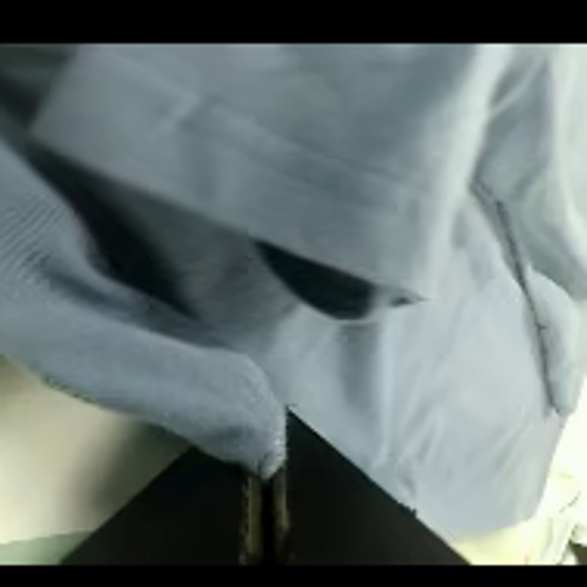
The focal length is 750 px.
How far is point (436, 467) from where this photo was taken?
1.332 feet

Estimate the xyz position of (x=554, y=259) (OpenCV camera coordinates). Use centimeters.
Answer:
(14.0, -1.8, 40.4)

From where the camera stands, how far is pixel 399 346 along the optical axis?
31.7cm

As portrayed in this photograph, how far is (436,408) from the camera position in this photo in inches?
14.91

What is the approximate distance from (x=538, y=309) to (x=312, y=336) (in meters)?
0.232

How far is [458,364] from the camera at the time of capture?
1.258ft

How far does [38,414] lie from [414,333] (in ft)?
0.618

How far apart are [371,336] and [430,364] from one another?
0.265 feet

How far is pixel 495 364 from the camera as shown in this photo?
426mm

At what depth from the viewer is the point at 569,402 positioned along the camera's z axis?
22.02 inches

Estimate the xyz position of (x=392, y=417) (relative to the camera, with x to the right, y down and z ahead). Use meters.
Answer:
(0.044, 0.055, 0.332)

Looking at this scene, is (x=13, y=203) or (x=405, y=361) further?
(x=405, y=361)

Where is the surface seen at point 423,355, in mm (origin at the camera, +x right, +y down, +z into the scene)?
(60, 29, 346)

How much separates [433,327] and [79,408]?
7.65 inches

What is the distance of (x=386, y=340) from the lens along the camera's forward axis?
0.297 m

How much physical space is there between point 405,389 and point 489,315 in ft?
0.268

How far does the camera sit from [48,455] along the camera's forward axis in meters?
0.189

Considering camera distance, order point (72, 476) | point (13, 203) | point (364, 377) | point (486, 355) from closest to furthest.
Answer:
1. point (13, 203)
2. point (72, 476)
3. point (364, 377)
4. point (486, 355)

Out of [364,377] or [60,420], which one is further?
[364,377]

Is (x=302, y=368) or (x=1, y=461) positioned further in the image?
(x=302, y=368)

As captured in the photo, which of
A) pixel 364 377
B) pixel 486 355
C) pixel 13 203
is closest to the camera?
pixel 13 203

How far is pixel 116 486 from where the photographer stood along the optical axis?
0.213 meters

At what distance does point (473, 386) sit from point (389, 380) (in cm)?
11.4
